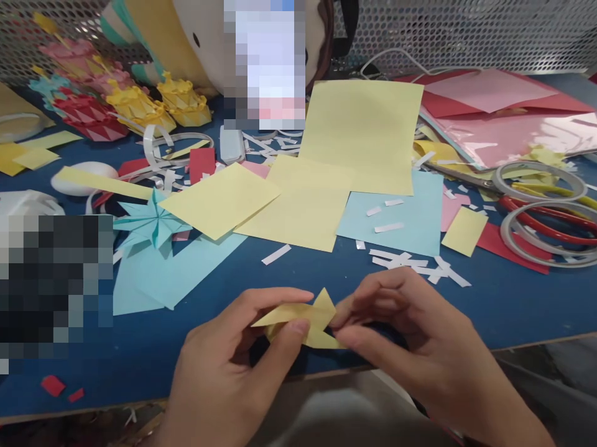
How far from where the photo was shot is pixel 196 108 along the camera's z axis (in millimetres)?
292

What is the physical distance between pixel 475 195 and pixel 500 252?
3.67 inches

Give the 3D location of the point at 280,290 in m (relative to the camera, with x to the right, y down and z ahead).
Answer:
(-0.011, 0.053, 0.118)

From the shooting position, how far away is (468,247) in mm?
190

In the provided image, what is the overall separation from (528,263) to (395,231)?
131mm

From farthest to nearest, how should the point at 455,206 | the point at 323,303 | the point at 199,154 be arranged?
the point at 199,154, the point at 455,206, the point at 323,303

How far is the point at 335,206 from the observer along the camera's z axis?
0.23 meters

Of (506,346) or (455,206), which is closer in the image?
(506,346)

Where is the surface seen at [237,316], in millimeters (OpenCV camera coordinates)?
(-32, 66, 106)

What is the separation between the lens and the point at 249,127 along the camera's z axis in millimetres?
319

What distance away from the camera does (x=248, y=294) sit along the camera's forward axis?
112 mm

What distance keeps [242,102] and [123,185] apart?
24.8cm

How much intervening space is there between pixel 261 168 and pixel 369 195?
143mm

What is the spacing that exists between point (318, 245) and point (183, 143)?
0.28 metres

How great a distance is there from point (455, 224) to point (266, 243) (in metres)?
0.21

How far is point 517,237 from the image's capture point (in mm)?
198

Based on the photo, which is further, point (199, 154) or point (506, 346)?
point (199, 154)

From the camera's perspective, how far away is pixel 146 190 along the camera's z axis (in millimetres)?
227

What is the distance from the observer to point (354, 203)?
0.23m

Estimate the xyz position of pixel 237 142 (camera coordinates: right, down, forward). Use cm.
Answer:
(-7.9, -14.0, 26.1)

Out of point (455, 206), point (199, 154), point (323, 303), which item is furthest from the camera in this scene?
point (199, 154)

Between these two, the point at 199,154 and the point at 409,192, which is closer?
the point at 409,192

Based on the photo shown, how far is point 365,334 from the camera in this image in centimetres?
10.2
